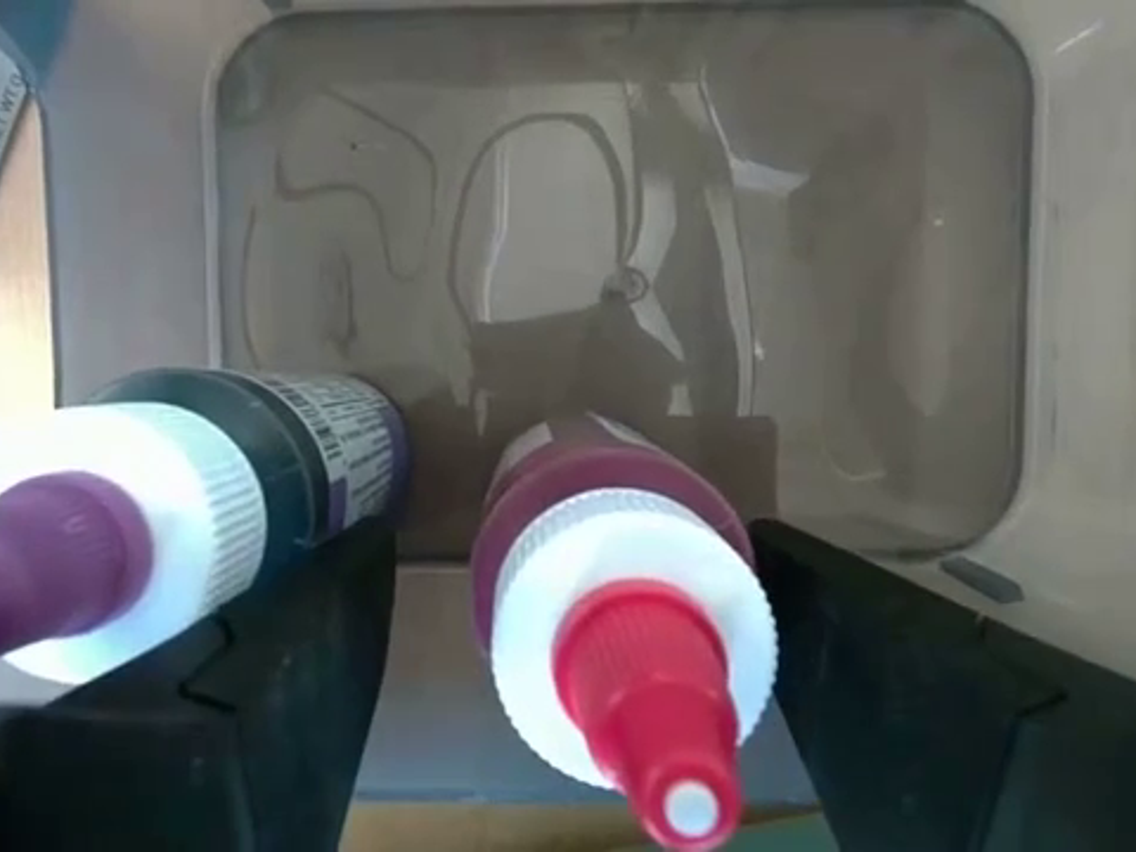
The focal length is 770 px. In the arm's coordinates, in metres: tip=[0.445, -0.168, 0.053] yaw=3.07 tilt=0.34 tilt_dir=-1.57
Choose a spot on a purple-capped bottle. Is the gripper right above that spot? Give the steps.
Purple-capped bottle: at (107, 550)
Spot straight below the gripper: (582, 553)
Error right in the picture ≈ -0.044 m
Error up in the picture ≈ 0.008 m
Picture right, in the arm's axes = (cos(yaw), sin(yaw)) = (cos(3.07), sin(3.07)) = (-0.997, 0.072)
Picture up, in the arm's axes = (-sin(yaw), cos(yaw)) = (-0.072, -0.997)
Move = error right · picture right + error up · picture up = -0.044 · (-0.997, 0.072) + 0.008 · (-0.072, -0.997) = (0.043, -0.011) m
Target = tip + move = (0.445, -0.168) + (0.043, -0.011) = (0.488, -0.179) m
Distance to move = √(0.043² + (-0.011)²) = 0.044 m
Lined up (within 0.02 m)? 0.044 ≥ 0.02, so no
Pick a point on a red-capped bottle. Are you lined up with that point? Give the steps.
Red-capped bottle: at (625, 621)
Spot straight below the gripper: (582, 553)
Error right in the picture ≈ 0.001 m
Error up in the picture ≈ 0.002 m
Picture right, in the arm's axes = (cos(yaw), sin(yaw)) = (cos(3.07), sin(3.07)) = (-0.997, 0.072)
Picture up, in the arm's axes = (-sin(yaw), cos(yaw)) = (-0.072, -0.997)
Move = error right · picture right + error up · picture up = 0.001 · (-0.997, 0.072) + 0.002 · (-0.072, -0.997) = (-0.001, -0.002) m
Target = tip + move = (0.445, -0.168) + (-0.001, -0.002) = (0.444, -0.170) m
Distance to move = √((-0.001)² + (-0.002)²) = 0.002 m
Lined up (within 0.02 m)? 0.002 < 0.02, so yes
